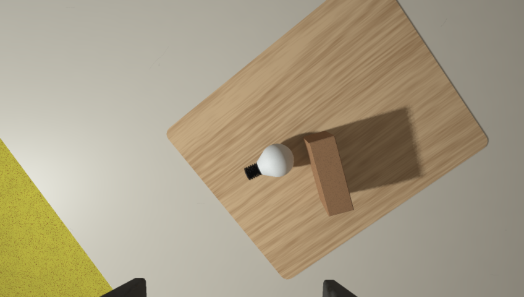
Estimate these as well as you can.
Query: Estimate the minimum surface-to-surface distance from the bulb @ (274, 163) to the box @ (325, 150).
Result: 18 mm
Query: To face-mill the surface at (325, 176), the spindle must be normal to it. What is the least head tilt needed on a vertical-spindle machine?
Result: 0°
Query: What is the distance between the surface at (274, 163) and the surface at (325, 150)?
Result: 56 mm
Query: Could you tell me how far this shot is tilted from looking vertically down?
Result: 9°
